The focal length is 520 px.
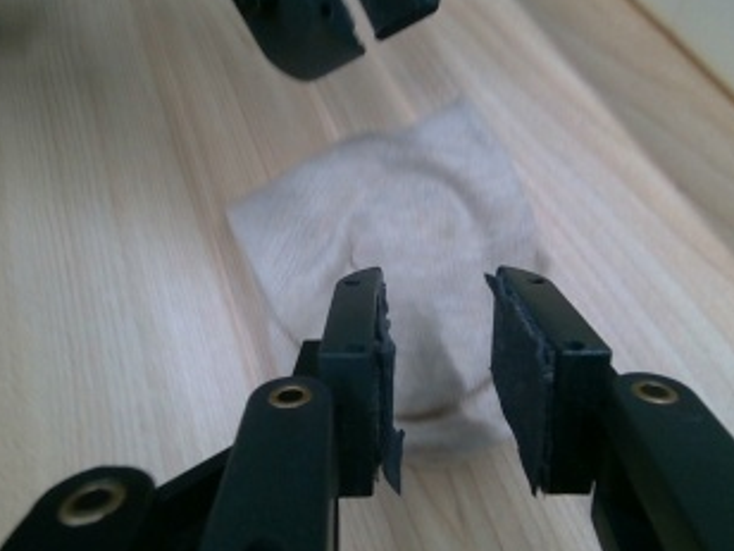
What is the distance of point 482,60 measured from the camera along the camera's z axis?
0.657 ft

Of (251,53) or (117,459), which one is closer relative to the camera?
(117,459)

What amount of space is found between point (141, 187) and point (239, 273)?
5.3 centimetres

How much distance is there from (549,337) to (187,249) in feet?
0.444

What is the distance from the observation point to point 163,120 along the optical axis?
0.660 ft

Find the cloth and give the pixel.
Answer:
(403, 213)

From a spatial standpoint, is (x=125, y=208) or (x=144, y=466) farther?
(x=125, y=208)

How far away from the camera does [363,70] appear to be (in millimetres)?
204

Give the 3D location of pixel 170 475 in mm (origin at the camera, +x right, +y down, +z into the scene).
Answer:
(-52, 53, 140)

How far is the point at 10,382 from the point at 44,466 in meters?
0.029

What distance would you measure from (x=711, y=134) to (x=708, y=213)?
0.112 feet

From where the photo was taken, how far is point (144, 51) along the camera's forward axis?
0.221 meters

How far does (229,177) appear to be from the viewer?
185 millimetres

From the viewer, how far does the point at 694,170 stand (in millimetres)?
168

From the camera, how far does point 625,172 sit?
0.170 meters

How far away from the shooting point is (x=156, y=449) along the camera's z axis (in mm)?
144

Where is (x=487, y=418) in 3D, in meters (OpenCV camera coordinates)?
(0.032, 0.038, 0.135)

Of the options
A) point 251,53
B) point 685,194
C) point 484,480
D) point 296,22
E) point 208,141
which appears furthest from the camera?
point 251,53
